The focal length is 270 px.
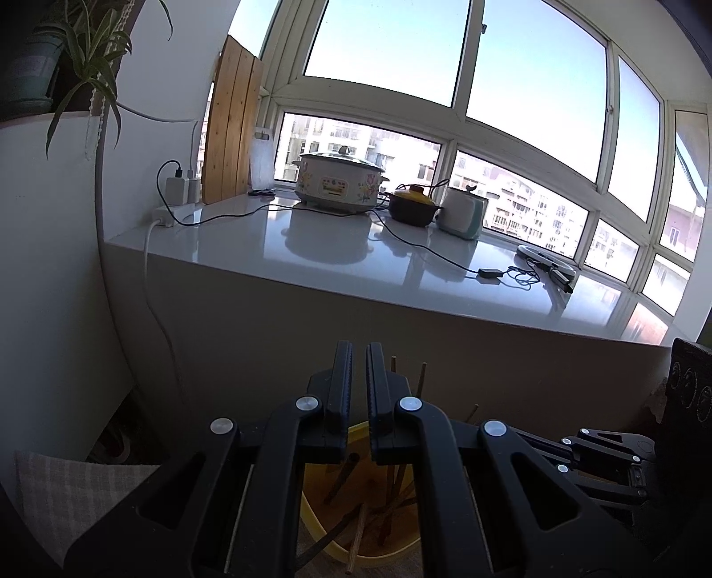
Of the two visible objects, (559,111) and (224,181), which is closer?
(224,181)

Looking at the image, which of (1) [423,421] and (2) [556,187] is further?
(2) [556,187]

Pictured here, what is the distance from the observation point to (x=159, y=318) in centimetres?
32.8

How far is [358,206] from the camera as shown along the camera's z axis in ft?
2.459

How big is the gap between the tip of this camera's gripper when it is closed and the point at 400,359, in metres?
0.235

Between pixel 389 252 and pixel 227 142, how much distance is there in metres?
0.508

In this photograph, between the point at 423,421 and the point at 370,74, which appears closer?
the point at 423,421

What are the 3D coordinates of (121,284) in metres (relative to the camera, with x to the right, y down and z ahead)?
(-0.366, 0.004, 0.309)

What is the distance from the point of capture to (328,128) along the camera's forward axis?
2.991ft

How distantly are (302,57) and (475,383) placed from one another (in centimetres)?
111.8

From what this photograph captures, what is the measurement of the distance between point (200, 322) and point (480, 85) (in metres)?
1.191

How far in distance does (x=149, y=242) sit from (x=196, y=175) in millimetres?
283

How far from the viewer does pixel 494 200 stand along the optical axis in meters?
1.013

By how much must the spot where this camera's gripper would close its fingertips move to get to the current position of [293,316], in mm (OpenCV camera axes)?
(-78, 8, 194)

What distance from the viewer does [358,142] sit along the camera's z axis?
93.6 centimetres

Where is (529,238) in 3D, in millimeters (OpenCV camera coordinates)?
(795, -202, 1076)

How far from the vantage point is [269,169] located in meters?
0.908

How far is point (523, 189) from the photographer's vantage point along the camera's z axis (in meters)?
0.986

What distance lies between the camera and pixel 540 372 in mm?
368

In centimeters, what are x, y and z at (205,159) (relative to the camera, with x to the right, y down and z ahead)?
(-34.9, -28.2, 51.8)

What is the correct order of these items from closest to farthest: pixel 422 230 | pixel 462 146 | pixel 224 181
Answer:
pixel 224 181 < pixel 422 230 < pixel 462 146

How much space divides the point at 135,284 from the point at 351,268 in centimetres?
33.2

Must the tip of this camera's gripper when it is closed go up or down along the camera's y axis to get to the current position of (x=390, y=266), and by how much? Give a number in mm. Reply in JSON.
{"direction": "up", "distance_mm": 58}

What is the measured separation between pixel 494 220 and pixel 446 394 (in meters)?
0.920

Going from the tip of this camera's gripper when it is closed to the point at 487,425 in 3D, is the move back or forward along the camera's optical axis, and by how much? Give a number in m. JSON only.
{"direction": "back", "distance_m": 0.067}

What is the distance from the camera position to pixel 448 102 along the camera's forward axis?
32.94 inches

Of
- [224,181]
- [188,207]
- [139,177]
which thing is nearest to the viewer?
[139,177]
